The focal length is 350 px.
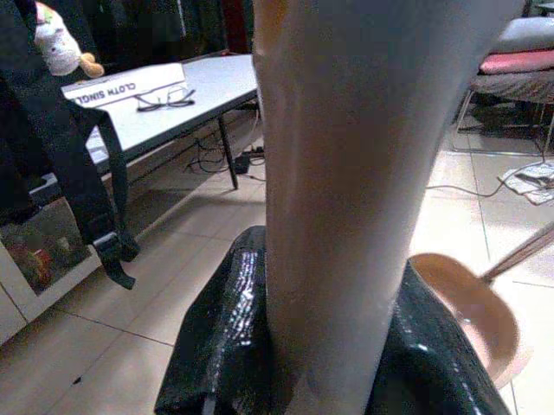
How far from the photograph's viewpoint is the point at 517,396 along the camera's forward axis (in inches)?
30.67

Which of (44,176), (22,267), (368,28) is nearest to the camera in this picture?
(368,28)

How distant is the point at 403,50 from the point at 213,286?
53mm

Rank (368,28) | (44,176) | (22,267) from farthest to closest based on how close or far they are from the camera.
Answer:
(22,267) > (44,176) > (368,28)

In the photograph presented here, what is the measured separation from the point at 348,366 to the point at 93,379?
108.7 centimetres

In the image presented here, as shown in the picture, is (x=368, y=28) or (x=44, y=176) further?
(x=44, y=176)

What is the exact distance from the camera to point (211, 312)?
2.36 inches

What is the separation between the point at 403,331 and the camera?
2.20 inches

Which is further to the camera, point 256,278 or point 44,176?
point 44,176

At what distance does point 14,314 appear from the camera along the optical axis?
1.032 metres

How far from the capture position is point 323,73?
0.047m

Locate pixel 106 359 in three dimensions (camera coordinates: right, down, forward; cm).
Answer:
(-47.2, 41.4, 97.7)

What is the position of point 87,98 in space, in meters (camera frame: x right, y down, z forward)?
(-0.460, -0.267, 0.859)

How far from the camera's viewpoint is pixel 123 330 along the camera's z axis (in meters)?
1.063

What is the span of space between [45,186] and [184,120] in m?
0.269

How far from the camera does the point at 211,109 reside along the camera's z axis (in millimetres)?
700

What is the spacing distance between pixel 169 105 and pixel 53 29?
30.6cm

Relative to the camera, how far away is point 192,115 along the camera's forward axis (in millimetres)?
670

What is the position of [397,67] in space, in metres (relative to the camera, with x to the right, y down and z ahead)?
(0.016, -0.019, 0.046)

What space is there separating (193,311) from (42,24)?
1.851 ft

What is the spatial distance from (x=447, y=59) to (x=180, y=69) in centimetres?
110.1

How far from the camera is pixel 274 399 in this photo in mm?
63

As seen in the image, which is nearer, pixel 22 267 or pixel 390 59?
pixel 390 59
